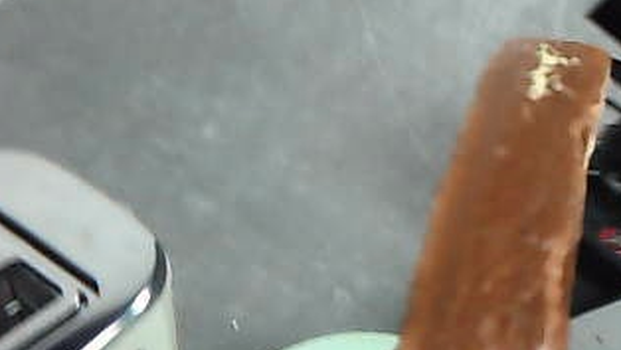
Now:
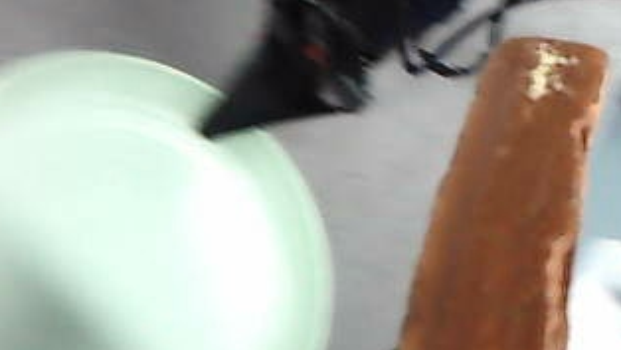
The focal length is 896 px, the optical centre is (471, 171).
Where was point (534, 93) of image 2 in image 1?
moved
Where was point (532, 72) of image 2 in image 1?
moved
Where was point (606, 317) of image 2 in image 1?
out of view
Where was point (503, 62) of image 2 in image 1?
moved
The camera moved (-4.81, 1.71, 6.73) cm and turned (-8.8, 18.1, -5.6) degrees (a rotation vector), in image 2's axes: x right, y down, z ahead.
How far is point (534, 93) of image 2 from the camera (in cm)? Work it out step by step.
Match in image 1: it moved, so can't triangulate
Depth by eye ≈ 10.1 cm
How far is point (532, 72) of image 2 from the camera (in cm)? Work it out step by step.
Match in image 1: it moved, so can't triangulate
Depth by eye ≈ 10.3 cm
